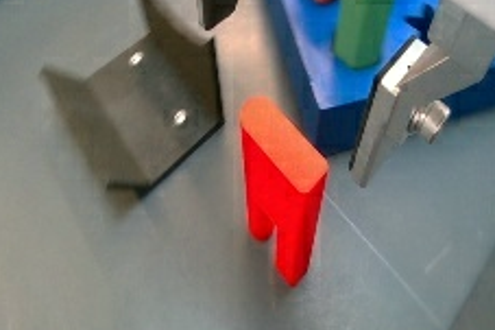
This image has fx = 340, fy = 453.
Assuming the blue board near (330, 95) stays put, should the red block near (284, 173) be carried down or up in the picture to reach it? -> up
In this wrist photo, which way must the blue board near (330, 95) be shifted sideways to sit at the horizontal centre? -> left
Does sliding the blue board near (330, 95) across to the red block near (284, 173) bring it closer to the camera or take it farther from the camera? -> closer
